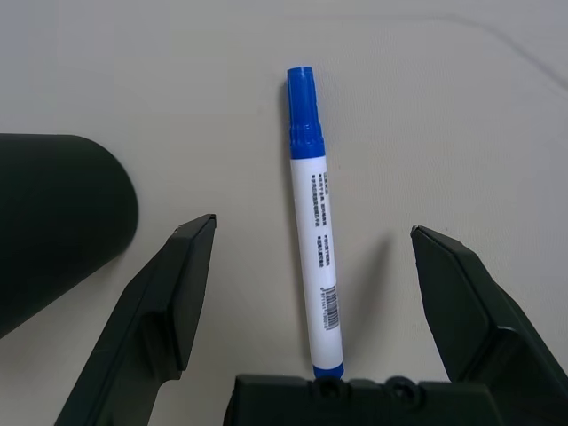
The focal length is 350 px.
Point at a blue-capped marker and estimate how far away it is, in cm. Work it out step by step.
Pixel: (316, 248)
Edges: (296, 224), (331, 221)
Apparent size = √((331 − 296)² + (224 − 221)²) = 35 px
Real size ≈ 1.4 cm
Distance from the camera = focal length × real size / apparent size = 350 × 1.4 / 35 = 14.0 cm
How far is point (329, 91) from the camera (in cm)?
14.1
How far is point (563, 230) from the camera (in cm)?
14.0
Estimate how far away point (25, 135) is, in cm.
13.0
